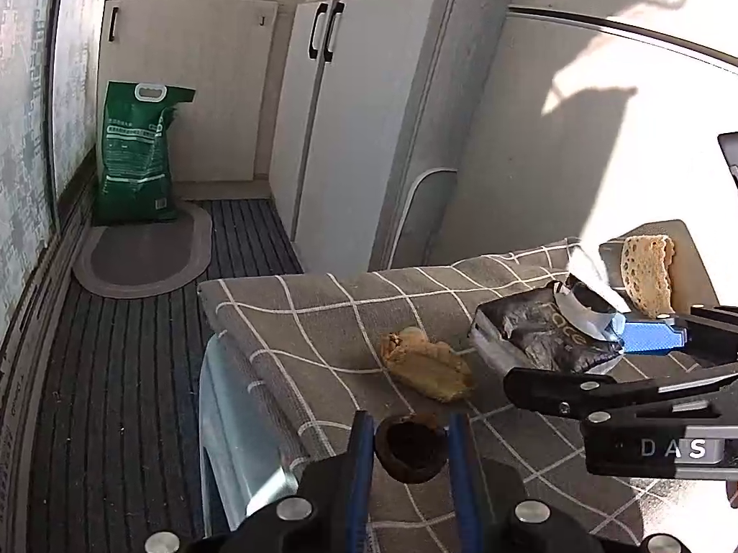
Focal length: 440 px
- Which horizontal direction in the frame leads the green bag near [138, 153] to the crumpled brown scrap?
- right
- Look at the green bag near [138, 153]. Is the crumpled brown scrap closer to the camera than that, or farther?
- closer
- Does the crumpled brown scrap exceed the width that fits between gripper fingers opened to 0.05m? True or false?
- false
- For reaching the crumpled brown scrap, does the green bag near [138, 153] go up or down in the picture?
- down
